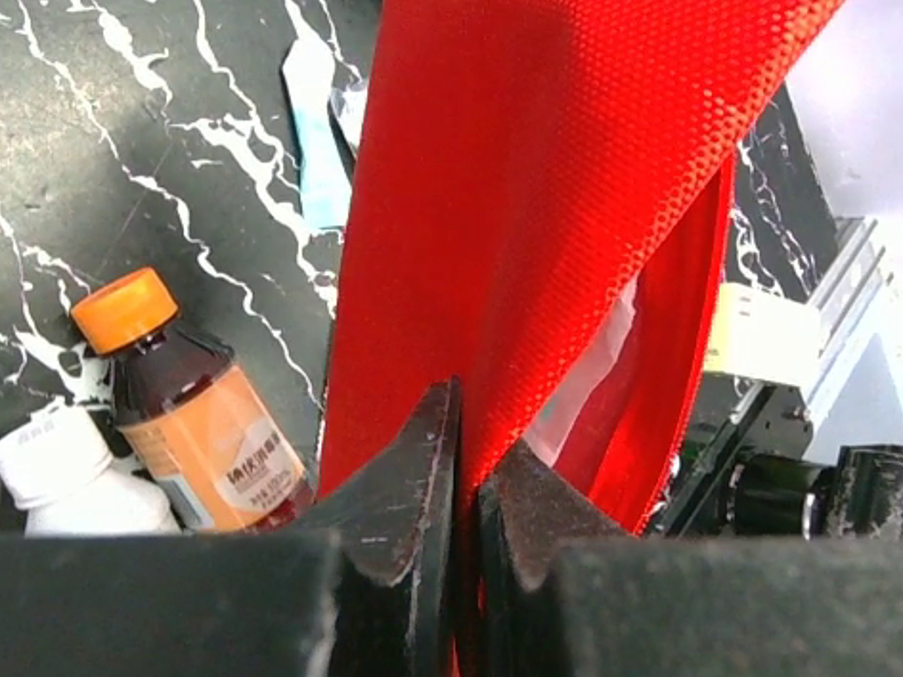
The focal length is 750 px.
Operator: For a person standing where the camera is and facing the same way, which hand, left or right, is nearer to the white cap at (54, 454)?
Robot: left
Operator: If this photo were turned upside down, which would then appear lower in it: the orange cap at (131, 306) or the white cap at (54, 454)?
Robot: the orange cap
Operator: If the image is revealed gradually from the bottom up, which of the white cap at (54, 454) or the orange cap at (131, 306) appears last?
Robot: the orange cap
